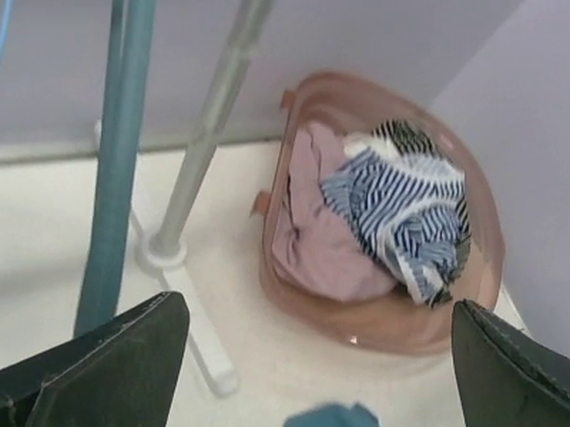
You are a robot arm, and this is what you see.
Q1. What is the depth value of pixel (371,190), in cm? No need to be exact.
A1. 75 centimetres.

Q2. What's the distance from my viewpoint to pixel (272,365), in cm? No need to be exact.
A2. 68 centimetres.

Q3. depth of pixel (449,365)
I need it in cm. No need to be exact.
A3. 78 centimetres.

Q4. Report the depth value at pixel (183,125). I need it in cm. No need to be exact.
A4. 81 centimetres.

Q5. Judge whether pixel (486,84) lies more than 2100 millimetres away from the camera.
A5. No.

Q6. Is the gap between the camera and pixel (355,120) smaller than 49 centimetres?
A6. No.

